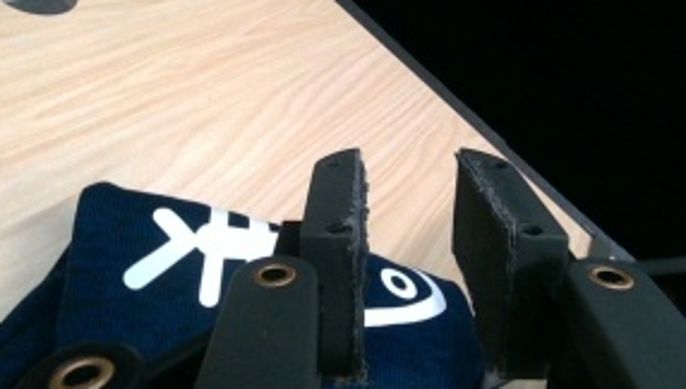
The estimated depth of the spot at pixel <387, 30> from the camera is 148.2cm.
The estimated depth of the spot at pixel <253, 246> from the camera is 24.4cm.
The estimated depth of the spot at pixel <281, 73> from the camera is 41.1cm.
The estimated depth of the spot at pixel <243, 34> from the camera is 41.7cm.
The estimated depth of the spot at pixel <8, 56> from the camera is 30.9cm.
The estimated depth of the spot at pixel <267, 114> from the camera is 37.7cm.
